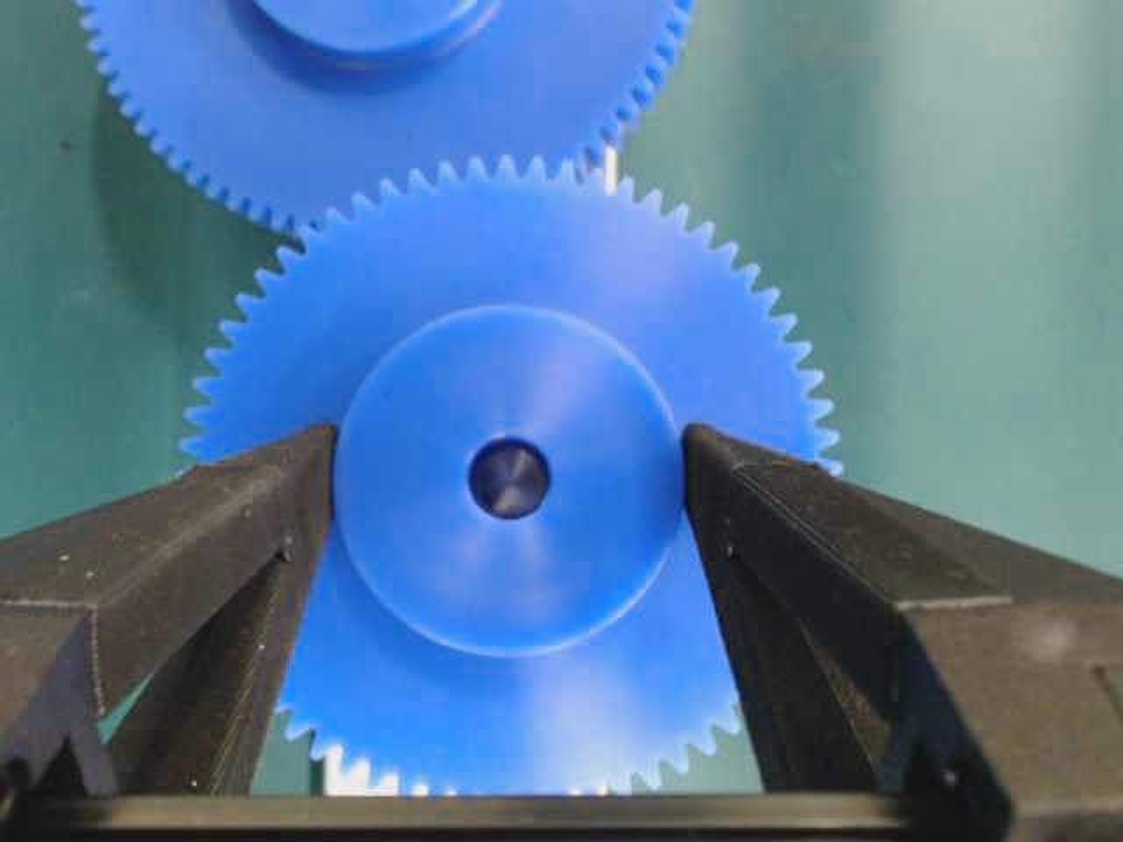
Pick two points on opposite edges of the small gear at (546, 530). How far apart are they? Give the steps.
Physical size ≈ 9.5 cm
Opposite edges: (414, 172), (635, 772)
Size in the image = √((635 − 414)² + (772 − 172)²) = 639 px
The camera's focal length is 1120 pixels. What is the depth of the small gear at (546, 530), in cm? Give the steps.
Distance = focal length × physical size / size in the image = 1120 × 9.5 / 639 = 16.7 cm
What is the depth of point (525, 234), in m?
0.17
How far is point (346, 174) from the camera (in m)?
0.18
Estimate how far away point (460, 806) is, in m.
0.07
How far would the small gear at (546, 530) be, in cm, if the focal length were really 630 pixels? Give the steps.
Distance = focal length × physical size / size in the image = 630 × 9.5 / 639 = 9.4 cm
